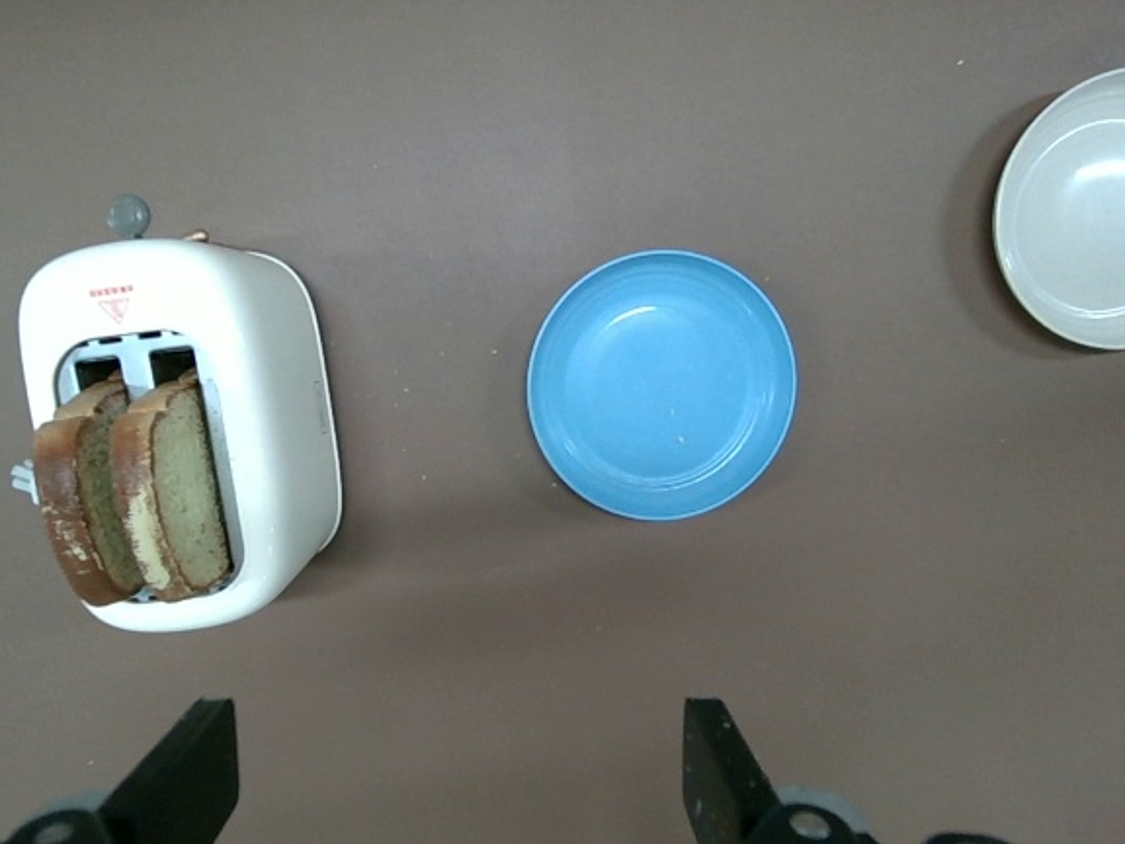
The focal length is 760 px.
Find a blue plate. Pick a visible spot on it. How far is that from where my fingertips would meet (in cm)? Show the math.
Where the fingertips would meet: pixel (462, 714), depth ≈ 16.4 cm
Blue plate: pixel (663, 360), depth ≈ 56.6 cm
Ahead = object depth - fingertip depth = 56.6 - 16.4 = 40.2 cm
Right of the fingertips ≈ 12.4 cm
Down from the fingertips ≈ -11.3 cm
Straight-line distance = √(ahead² + right² + down²) = √(40.2² + 12.4² + (-11.3)²) = 43.6 cm
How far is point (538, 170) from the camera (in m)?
0.55
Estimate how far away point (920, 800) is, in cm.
62.7
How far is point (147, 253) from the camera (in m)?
0.41
